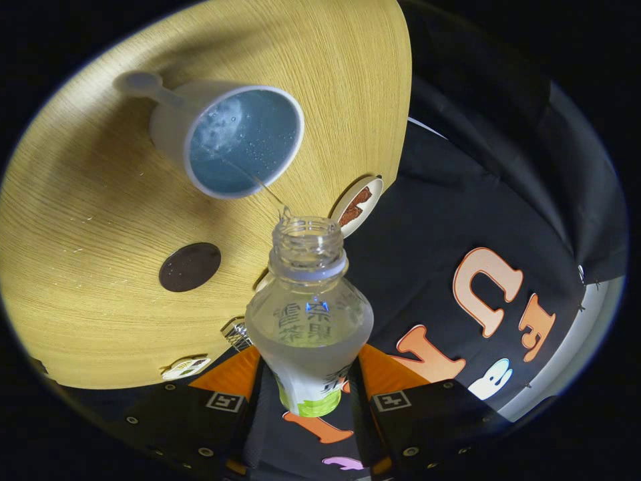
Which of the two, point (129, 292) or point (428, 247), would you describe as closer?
point (129, 292)

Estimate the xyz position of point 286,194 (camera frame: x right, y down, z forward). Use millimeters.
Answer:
(-57, -90, 365)

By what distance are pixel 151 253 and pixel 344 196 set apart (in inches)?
16.61

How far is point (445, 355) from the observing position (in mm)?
512

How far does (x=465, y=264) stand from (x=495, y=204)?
0.352 metres

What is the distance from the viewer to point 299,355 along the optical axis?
81 mm

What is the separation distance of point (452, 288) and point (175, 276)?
2.377ft

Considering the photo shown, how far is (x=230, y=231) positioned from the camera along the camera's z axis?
316mm

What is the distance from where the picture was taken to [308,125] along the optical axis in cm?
26.9

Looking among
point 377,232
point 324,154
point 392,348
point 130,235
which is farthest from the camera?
point 377,232

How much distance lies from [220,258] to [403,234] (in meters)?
0.563

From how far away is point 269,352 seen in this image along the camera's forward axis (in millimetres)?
86

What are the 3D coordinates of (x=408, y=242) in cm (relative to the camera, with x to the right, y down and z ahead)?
(28.6, 0.4, 67.3)

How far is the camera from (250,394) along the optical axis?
70mm

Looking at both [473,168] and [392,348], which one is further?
[473,168]

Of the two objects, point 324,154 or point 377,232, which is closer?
point 324,154

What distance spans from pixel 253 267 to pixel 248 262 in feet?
0.105

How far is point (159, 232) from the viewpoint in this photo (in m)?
0.207

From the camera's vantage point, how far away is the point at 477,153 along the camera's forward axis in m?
0.646

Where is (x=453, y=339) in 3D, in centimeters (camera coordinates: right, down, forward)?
(42.2, 35.0, 52.7)

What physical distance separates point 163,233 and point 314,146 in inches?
10.30

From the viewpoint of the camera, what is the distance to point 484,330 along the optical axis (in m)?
0.516

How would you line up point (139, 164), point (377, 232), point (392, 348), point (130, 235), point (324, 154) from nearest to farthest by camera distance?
point (139, 164), point (130, 235), point (324, 154), point (392, 348), point (377, 232)
